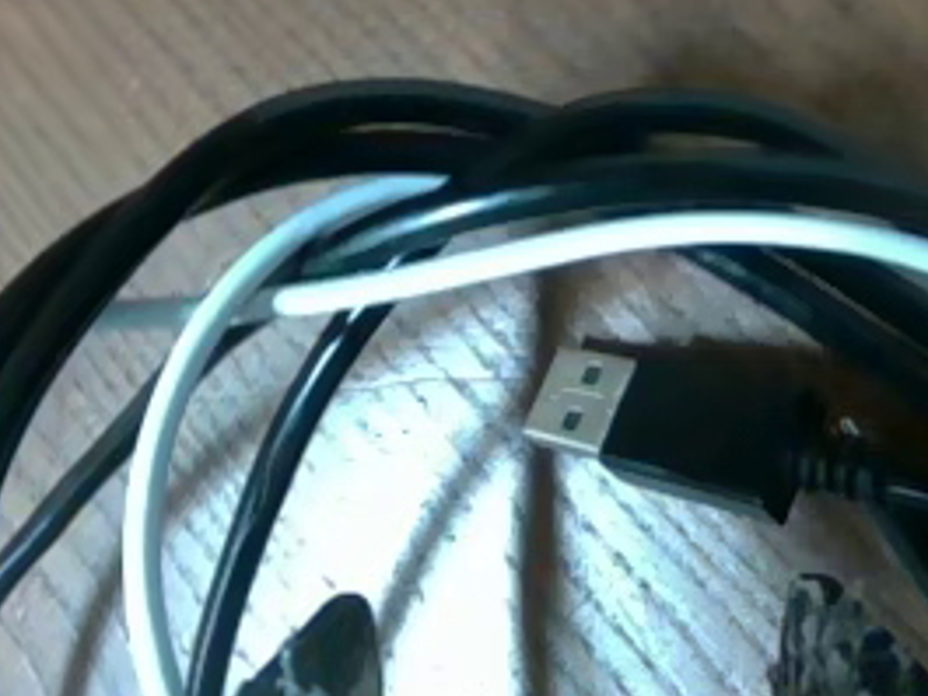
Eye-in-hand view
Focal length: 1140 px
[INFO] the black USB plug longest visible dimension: 3.1 cm.
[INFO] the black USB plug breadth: 1.6 cm.
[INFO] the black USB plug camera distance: 12.6 cm.
